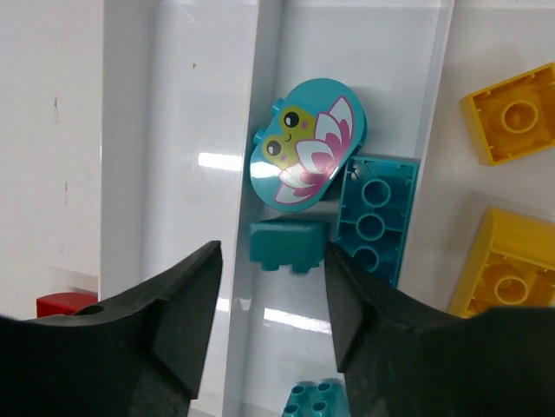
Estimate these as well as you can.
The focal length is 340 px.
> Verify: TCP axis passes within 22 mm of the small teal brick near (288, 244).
Yes.
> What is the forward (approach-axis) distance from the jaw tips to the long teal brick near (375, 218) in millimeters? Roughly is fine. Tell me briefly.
17 mm along the approach axis.
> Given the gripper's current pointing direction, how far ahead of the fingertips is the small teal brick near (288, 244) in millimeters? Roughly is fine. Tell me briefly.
Around 8 mm forward.
